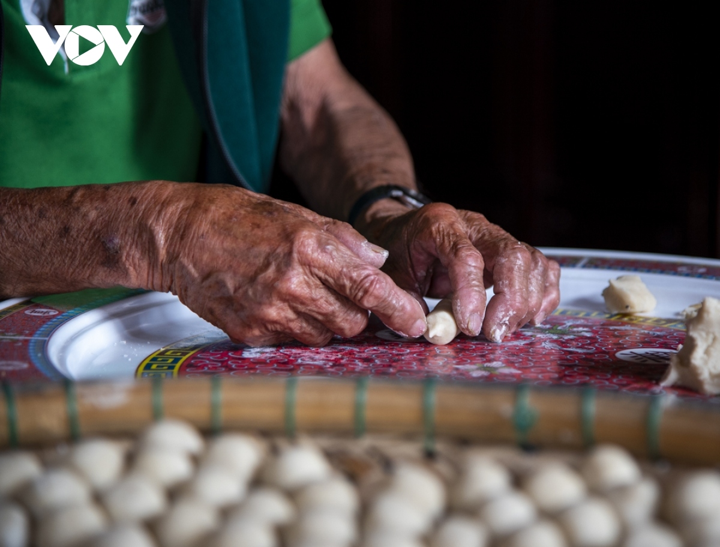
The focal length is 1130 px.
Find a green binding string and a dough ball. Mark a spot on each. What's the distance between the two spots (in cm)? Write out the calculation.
Green binding string: pixel (428, 415), depth ≈ 46.0 cm
Dough ball: pixel (55, 492), depth ≈ 43.3 cm
Difference in the image plane ≈ 14.6 cm
Depth difference = 46.0 − 43.3 = 2.7 cm
Total distance = √(difference in the image plane² + depth difference²) = √(14.6² + 2.7²) = 14.8 cm
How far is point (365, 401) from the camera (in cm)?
46.2
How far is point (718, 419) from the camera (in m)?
0.446
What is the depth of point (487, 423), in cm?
45.6
